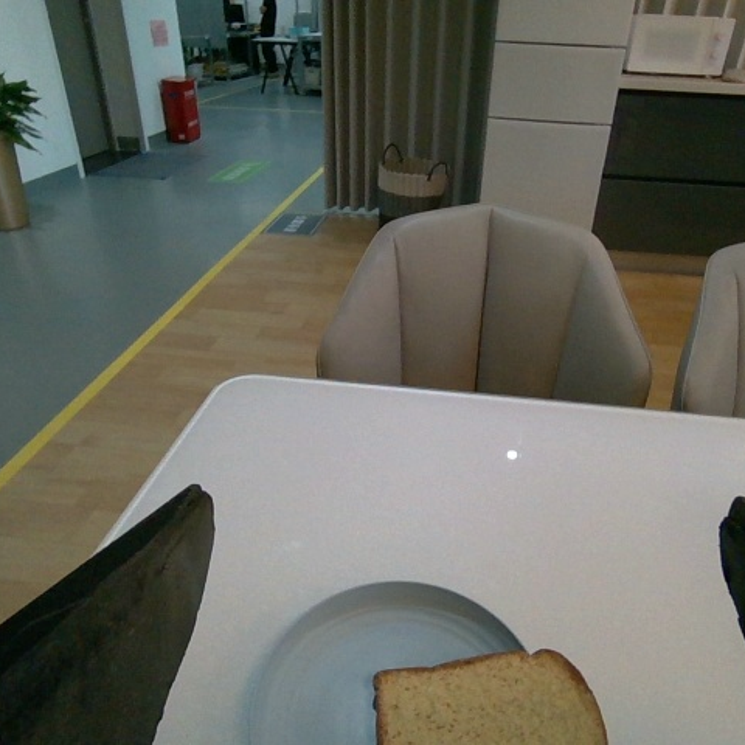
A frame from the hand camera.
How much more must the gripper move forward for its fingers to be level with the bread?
6.7 inches
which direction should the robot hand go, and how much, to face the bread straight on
2.3 inches to the right; 12.5 inches down
